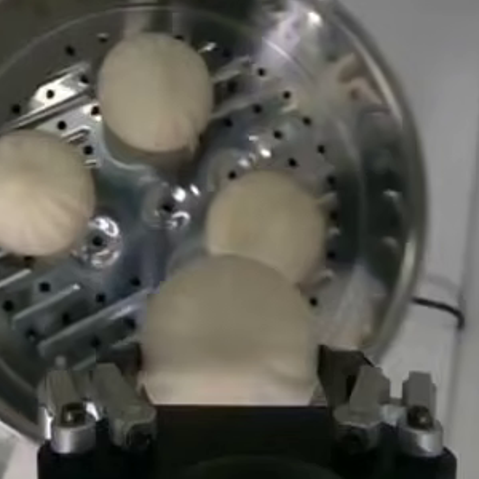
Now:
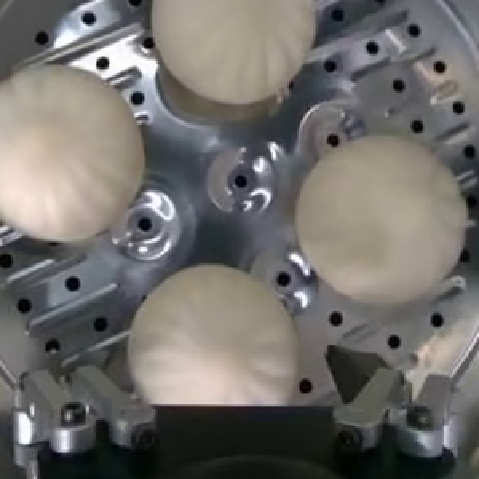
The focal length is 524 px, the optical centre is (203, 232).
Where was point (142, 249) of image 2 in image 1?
[96, 259]
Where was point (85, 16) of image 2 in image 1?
[47, 93]
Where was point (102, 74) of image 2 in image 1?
[62, 133]
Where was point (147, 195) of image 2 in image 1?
[97, 220]
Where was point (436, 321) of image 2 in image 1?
[313, 303]
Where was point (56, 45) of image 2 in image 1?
[26, 114]
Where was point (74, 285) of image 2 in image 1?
[45, 288]
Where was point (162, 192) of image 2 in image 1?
[108, 217]
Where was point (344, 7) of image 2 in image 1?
[236, 80]
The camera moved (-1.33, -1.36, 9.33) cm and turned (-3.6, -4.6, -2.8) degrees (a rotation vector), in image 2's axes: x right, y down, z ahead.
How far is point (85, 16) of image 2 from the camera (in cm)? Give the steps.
Match in image 1: (47, 93)
Lens distortion: small
Corrected for the turn = (47, 93) rotated by (3.6, 4.6, 2.8) degrees = (97, 54)
Shift in y = 54 - 16 = 38 px
Pixels from centre = 54 - 232 = -178 px
Depth = (focal length * move down - pixels from centre * move ahead) / shift = (524 * (-1.36) - (-178) * 9.33) / 38 = (-712.64 - (-1660.74)) / 38 = 948.1 / 38 = 24.9 cm
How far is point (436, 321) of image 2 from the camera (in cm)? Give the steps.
Match in image 1: (313, 303)
Lens distortion: small
Corrected for the turn = (313, 303) rotated by (3.6, 4.6, 2.8) degrees = (354, 277)
Shift in x = 354 - 436 = -82 px
Pixels from centre = 354 - 203 = 151 px
Depth = (focal length * move right - pixels from centre * move ahead) / shift = (524 * (-1.33) - 151 * 9.33) / (-82) = (-696.92 - 1408.83) / (-82) = -2105.75 / (-82) = 25.7 cm
